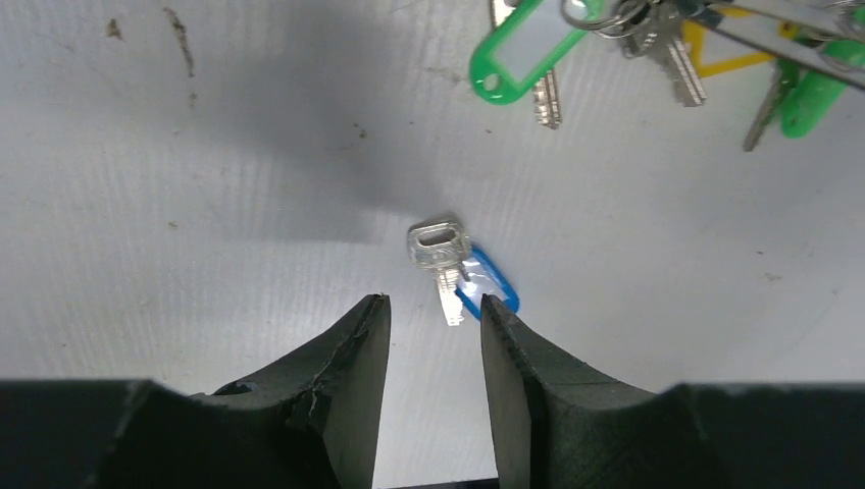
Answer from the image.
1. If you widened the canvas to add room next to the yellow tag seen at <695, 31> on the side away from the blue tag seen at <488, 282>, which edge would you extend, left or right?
right
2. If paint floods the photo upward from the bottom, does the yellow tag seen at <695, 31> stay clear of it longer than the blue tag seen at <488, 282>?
yes
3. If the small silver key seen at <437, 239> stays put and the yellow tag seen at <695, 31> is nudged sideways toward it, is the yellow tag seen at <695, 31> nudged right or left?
left
